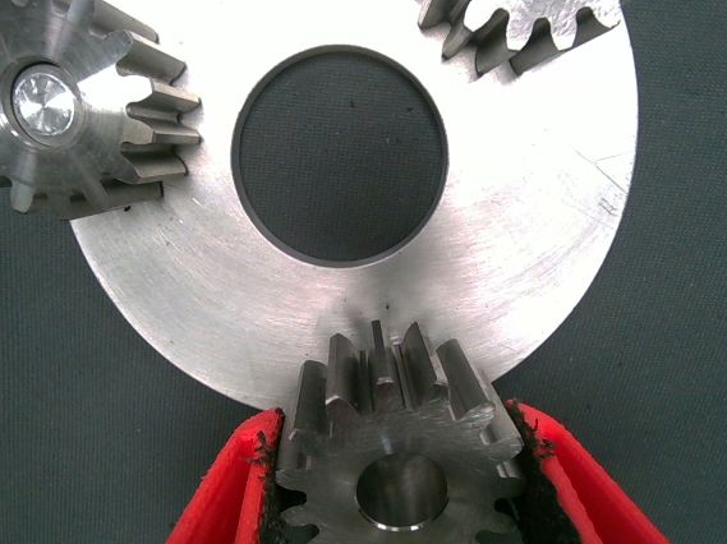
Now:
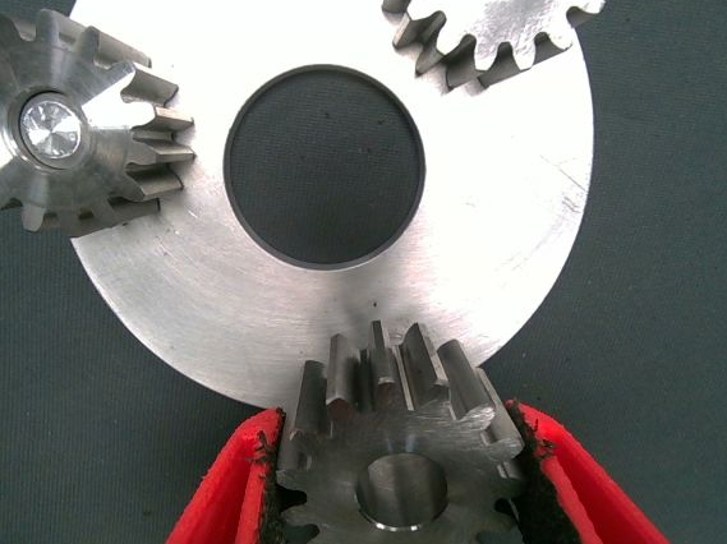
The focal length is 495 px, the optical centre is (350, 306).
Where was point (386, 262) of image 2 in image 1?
[401, 262]
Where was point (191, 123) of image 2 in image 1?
[198, 104]
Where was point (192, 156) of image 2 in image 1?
[198, 139]
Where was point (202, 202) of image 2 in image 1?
[207, 189]
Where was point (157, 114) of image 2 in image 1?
[155, 89]
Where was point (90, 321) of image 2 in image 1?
[89, 310]
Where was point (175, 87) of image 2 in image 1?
[182, 64]
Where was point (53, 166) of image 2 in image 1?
[44, 143]
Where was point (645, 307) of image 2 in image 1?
[687, 323]
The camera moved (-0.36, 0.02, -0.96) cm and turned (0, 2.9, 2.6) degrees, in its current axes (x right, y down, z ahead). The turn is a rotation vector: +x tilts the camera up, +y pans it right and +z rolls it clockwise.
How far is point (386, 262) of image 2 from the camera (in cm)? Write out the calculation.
In image 1: (401, 262)
Lens distortion: small
Without the rotation = (401, 262) rotated by (0, -2.9, -2.6) degrees = (374, 260)
Shift in x = 374 − 386 = -12 px
Pixels from centre = 374 − 350 = 24 px
Depth = (focal length × move right − pixels from centre × move ahead) / shift = (495 × (-0.36) − 24 × (-0.96)) / (-12) = (-178.2 − (-23.04)) / (-12) = -155.16 / (-12) = 12.9 cm
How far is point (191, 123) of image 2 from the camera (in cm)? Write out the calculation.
In image 1: (198, 104)
Lens distortion: small
Without the rotation = (198, 104) rotated by (0, -2.9, -2.6) degrees = (161, 108)
Shift in x = 161 − 191 = -30 px
Pixels from centre = 161 − 350 = -189 px
Depth = (focal length × move right − pixels from centre × move ahead) / shift = (495 × (-0.36) − (-189) × (-0.96)) / (-30) = (-178.2 − 181.44) / (-30) = -359.64 / (-30) = 12.0 cm
